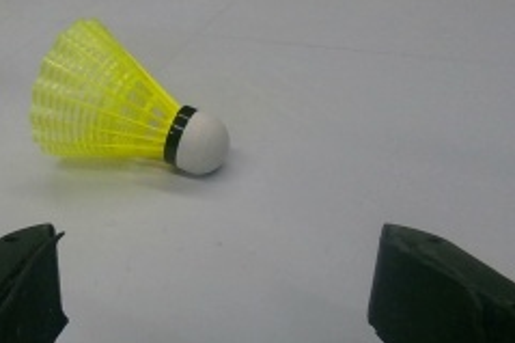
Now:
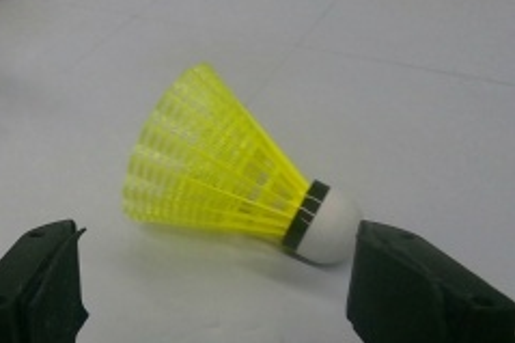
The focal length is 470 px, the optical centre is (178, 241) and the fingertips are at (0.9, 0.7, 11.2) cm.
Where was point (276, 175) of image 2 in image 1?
[154, 100]
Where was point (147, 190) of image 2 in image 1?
[50, 117]
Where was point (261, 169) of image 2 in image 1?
[141, 95]
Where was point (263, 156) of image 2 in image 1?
[143, 86]
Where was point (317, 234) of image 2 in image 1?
[188, 146]
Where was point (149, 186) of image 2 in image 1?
[51, 113]
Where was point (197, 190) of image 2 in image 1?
[89, 113]
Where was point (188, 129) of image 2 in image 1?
[79, 64]
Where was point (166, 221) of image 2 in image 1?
[69, 145]
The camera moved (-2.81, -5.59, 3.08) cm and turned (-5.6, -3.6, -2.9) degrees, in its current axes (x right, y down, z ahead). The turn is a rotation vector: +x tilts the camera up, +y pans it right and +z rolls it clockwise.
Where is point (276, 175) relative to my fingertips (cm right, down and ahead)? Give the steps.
In image 1: (154, 100)
Lens distortion: small
Corrected for the turn = (154, 100) rotated by (5.6, 3.6, 2.9) degrees = (192, 48)
Shift in y = 48 - 175 = -127 px
Pixels from centre = 48 - 241 = -193 px
Depth = (focal length * move down - pixels from centre * move ahead) / shift = (470 * (-5.59) - (-193) * 3.08) / (-127) = (-2627.3 - (-594.44)) / (-127) = -2032.86 / (-127) = 16.0 cm
Right of the camera = (x - centre x) * depth / focal length = (276 - 178) * 16.0 / 470 = 3.3 cm
Down from the camera = (y - centre y) * depth / focal length = (175 - 241) * 16.0 / 470 = -2.2 cm
From the fingertips = (right, down, depth) - fingertips = (3.3, -2.2, 16.0) - (0.9, 0.7, 11.2) = (2.4, -2.9, 4.8) cm
Between the fingers? no
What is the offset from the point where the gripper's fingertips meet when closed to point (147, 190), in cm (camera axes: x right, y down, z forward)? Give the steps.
In image 1: (50, 117)
Lens distortion: small
Corrected for the turn = (50, 117) rotated by (5.6, 3.6, 2.9) degrees = (85, 63)
Shift in y = 63 - 190 = -127 px
Pixels from centre = 63 - 241 = -178 px
Depth = (focal length * move down - pixels from centre * move ahead) / shift = (470 * (-5.59) - (-178) * 3.08) / (-127) = (-2627.3 - (-548.24)) / (-127) = -2079.06 / (-127) = 16.4 cm
Right of the camera = (x - centre x) * depth / focal length = (147 - 178) * 16.4 / 470 = -1.1 cm
Down from the camera = (y - centre y) * depth / focal length = (190 - 241) * 16.4 / 470 = -1.8 cm
From the fingertips = (right, down, depth) - fingertips = (-1.1, -1.8, 16.4) - (0.9, 0.7, 11.2) = (-2.0, -2.5, 5.2) cm
Between the fingers? no
